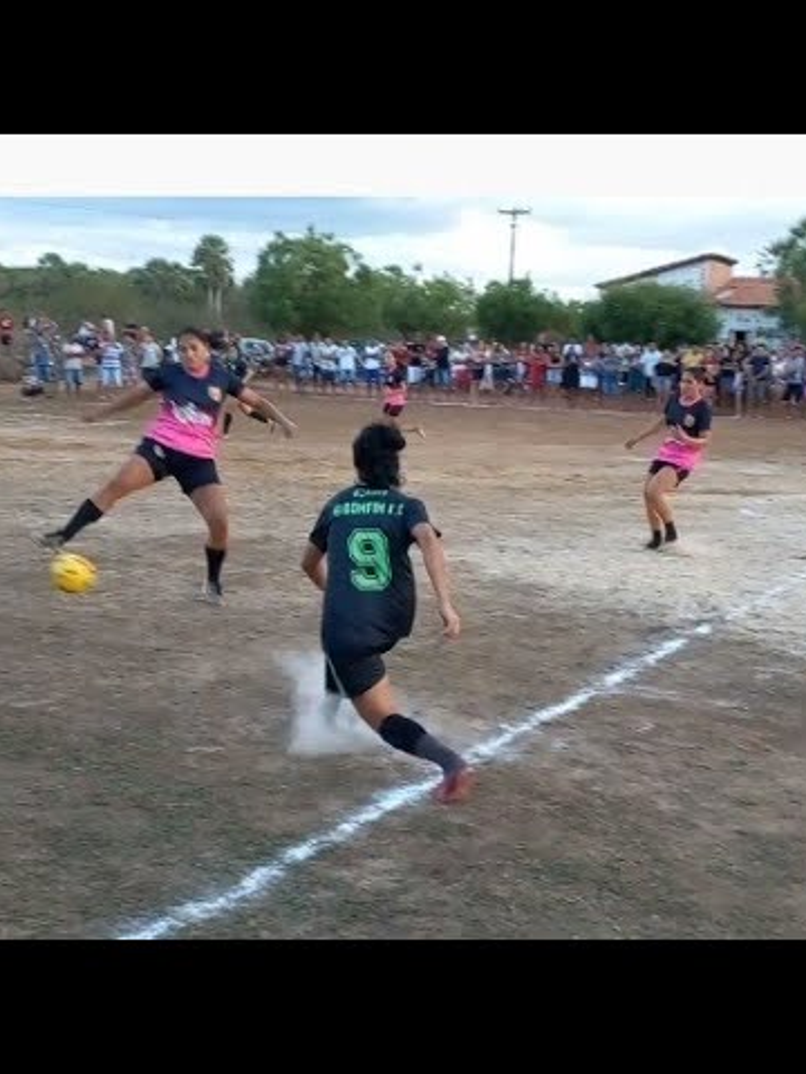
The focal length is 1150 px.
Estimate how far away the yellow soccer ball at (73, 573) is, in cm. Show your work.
Edge pixels: (50, 573), (97, 573)
True size ≈ 32.1 cm
Size in the image = 97 - 50 = 47 px
Depth = focal length · true size / size in the image = 1150 · 32.1 / 47 = 785.4 cm
